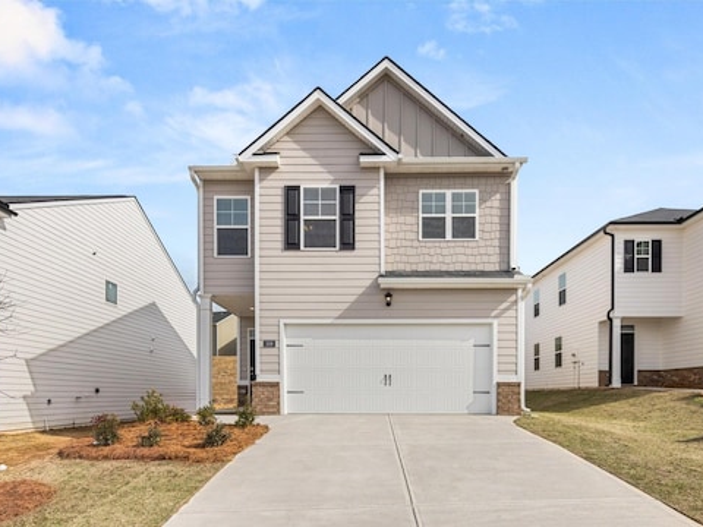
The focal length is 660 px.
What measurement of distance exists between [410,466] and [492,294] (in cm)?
727

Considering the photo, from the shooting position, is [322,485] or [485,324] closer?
[322,485]

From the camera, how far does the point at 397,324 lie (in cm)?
1614

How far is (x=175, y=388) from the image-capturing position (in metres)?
26.5

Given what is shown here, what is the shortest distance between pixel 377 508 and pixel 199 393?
1008cm

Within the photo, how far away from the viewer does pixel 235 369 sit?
90.5 ft

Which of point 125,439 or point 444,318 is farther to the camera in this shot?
point 444,318

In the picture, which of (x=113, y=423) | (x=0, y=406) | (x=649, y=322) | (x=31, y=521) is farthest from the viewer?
(x=649, y=322)

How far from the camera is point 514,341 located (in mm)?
16144

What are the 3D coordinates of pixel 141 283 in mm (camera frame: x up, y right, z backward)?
(-700, -7459, -23632)

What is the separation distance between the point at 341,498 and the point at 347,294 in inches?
333

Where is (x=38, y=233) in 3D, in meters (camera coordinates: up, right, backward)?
(0.78, -8.09, -17.26)

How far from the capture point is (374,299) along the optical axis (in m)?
16.2

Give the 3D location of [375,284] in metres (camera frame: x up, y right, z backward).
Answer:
(-0.52, 0.59, -16.20)

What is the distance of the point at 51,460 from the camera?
1055 cm

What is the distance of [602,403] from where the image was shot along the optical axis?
66.7 ft

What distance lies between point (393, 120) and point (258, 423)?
870cm

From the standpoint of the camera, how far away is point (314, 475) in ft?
30.5

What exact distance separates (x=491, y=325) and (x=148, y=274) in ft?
44.7

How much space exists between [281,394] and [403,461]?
6435 mm

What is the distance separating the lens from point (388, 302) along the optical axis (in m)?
16.1

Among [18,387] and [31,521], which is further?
[18,387]

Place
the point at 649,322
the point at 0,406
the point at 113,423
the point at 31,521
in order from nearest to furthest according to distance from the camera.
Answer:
the point at 31,521
the point at 113,423
the point at 0,406
the point at 649,322
